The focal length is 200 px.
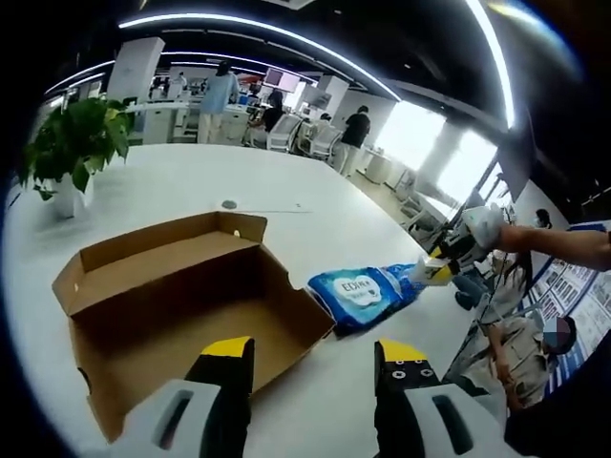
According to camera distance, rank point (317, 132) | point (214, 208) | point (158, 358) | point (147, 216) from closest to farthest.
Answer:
point (158, 358)
point (147, 216)
point (214, 208)
point (317, 132)

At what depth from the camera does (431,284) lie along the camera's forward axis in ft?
1.25

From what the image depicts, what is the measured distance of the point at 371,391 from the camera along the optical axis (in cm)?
24.7

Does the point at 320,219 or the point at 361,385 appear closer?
the point at 361,385

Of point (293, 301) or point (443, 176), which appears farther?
point (443, 176)

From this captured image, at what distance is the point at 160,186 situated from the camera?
0.42 meters

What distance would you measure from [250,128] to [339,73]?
333.4 centimetres

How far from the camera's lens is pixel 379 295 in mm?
371

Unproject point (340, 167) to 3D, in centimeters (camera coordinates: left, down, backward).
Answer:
(-42.8, -128.7, -309.6)

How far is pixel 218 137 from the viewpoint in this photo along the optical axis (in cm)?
219.6

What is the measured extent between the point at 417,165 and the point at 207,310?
4530 millimetres

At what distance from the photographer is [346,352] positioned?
29.3 centimetres

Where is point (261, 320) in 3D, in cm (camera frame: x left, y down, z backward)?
(7.9, 11.1, -28.1)

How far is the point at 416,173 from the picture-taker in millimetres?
3662

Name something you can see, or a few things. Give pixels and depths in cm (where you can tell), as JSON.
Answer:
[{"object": "plant", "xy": [76, 143]}, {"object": "open box", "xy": [181, 296], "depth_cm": 21.8}, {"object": "pack", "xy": [367, 294], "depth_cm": 35.9}]

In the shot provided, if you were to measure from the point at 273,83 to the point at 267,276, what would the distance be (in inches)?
124.23

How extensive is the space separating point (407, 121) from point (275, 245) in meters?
4.82

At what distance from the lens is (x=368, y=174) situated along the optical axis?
4003 mm
